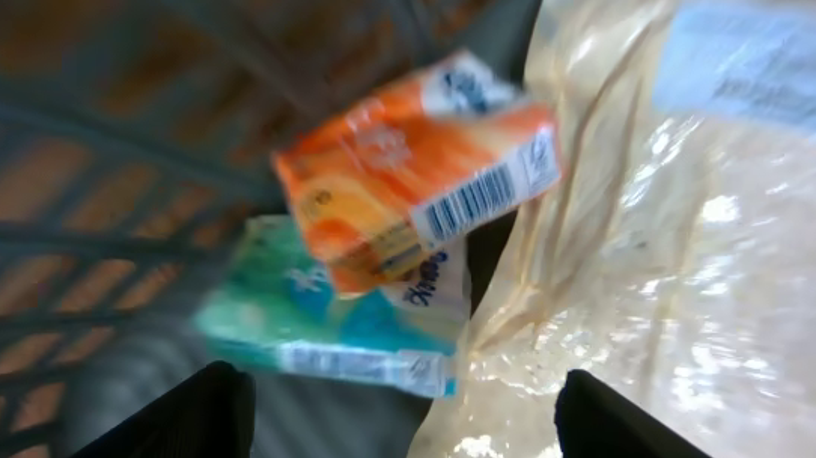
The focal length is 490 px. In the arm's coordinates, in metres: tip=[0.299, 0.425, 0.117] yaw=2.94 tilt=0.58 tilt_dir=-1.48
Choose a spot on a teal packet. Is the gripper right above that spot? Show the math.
Teal packet: pixel (377, 338)
Spot straight below the gripper: (421, 359)
Offset right in the image ≈ -0.012 m
Offset up in the image ≈ 0.006 m
Image right, in the arm's axes = (cos(yaw), sin(yaw)) = (cos(2.94), sin(2.94)) = (-0.980, 0.200)
Image up, in the arm's axes = (-sin(yaw), cos(yaw)) = (-0.200, -0.980)
Move = offset right · image right + offset up · image up = -0.012 · (-0.980, 0.200) + 0.006 · (-0.200, -0.980) = (0.011, -0.008) m
Target = tip + move = (0.299, 0.425) + (0.011, -0.008) = (0.310, 0.417) m
Length of the move = √(0.011² + (-0.008)²) = 0.014 m
Lined up (within 0.02 m)? 0.014 < 0.02, so yes
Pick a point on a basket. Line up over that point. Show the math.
Basket: pixel (130, 64)
Spot straight below the gripper: (421, 359)
Offset right in the image ≈ -0.051 m
Offset up in the image ≈ 0.063 m
Image right, in the arm's axes = (cos(yaw), sin(yaw)) = (cos(2.94), sin(2.94)) = (-0.980, 0.200)
Image up, in the arm's axes = (-sin(yaw), cos(yaw)) = (-0.200, -0.980)
Move = offset right · image right + offset up · image up = -0.051 · (-0.980, 0.200) + 0.063 · (-0.200, -0.980) = (0.037, -0.072) m
Target = tip + move = (0.299, 0.425) + (0.037, -0.072) = (0.336, 0.353) m
Length of the move = √(0.037² + (-0.072)²) = 0.081 m
Lined up to begin with (within 0.02 m)? 0.081 ≥ 0.02, so no
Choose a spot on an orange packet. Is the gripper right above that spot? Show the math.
Orange packet: pixel (434, 155)
Spot straight below the gripper: (421, 359)
Offset right in the image ≈ 0.003 m
Offset up in the image ≈ 0.054 m
Image right, in the arm's axes = (cos(yaw), sin(yaw)) = (cos(2.94), sin(2.94)) = (-0.980, 0.200)
Image up, in the arm's axes = (-sin(yaw), cos(yaw)) = (-0.200, -0.980)
Move = offset right · image right + offset up · image up = 0.003 · (-0.980, 0.200) + 0.054 · (-0.200, -0.980) = (-0.014, -0.052) m
Target = tip + move = (0.299, 0.425) + (-0.014, -0.052) = (0.285, 0.373) m
Length of the move = √((-0.014)² + (-0.052)²) = 0.054 m
Lined up (within 0.02 m)? 0.054 ≥ 0.02, so no
